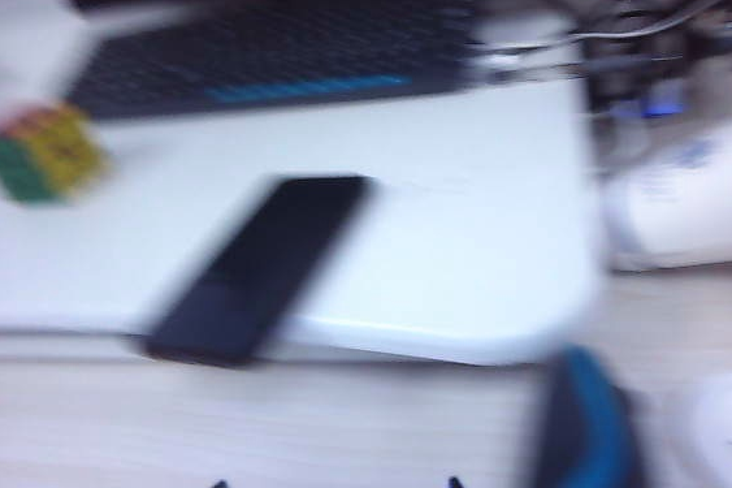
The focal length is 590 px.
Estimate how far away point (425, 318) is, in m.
0.271
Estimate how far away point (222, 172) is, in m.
0.449
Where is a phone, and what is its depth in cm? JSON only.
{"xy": [237, 301], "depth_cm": 29.5}
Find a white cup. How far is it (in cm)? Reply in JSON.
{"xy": [719, 197], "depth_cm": 28.3}
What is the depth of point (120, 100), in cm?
56.6
